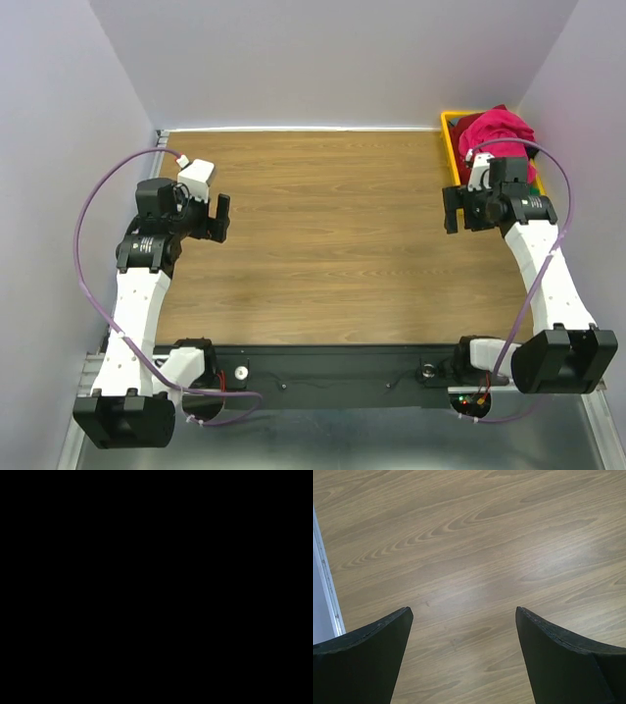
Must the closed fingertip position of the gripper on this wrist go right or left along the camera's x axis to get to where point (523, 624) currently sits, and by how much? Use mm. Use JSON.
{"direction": "right", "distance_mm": 41}

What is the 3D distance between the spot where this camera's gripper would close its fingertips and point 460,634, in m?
0.223

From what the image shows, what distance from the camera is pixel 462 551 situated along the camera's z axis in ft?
1.227

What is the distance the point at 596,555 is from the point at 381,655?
0.400 meters

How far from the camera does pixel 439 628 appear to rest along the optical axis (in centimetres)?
36.4

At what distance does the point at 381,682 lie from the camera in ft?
0.325

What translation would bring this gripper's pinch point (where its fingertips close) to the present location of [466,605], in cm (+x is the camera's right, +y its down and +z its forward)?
(-0.2, 1.4, 21.6)

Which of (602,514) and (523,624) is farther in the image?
(602,514)

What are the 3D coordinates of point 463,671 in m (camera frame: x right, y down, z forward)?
(-0.013, 0.153, 0.355)

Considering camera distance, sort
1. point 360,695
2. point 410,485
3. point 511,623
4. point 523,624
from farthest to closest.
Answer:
point 410,485 → point 511,623 → point 523,624 → point 360,695

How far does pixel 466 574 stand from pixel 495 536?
0.312ft

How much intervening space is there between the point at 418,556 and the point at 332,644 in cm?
31.7

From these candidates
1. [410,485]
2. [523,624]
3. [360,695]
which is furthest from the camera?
[410,485]

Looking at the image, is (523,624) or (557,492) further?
(557,492)

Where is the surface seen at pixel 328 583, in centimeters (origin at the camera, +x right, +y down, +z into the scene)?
(-29.4, -1.4, 39.0)

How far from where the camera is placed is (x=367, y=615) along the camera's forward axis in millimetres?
374

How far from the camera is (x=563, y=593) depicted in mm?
358

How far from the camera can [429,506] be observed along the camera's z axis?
385 mm

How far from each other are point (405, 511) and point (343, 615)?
9.62 inches

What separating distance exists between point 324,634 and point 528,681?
1.333 feet

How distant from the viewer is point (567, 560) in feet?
1.190

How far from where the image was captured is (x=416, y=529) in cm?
38.3

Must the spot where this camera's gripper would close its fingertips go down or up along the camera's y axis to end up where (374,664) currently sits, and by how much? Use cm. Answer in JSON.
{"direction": "down", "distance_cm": 2.0}

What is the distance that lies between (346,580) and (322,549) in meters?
0.088

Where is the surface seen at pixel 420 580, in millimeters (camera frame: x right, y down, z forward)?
(-98, -17, 374)

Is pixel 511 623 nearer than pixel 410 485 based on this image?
Yes

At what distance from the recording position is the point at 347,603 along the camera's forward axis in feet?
1.239
